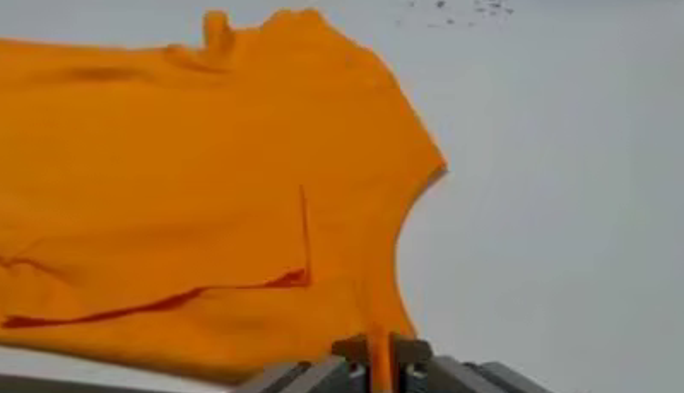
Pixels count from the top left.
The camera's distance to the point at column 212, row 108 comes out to 44.4 cm.
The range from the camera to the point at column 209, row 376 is 26.5 cm.
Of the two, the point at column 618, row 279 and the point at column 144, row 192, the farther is the point at column 144, row 192.
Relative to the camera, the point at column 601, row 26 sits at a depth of 51.4 cm.
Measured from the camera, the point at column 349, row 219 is 33.4 cm away.
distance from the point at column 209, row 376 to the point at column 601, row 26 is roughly 45.6 cm
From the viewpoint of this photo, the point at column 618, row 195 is 34.1 cm away.
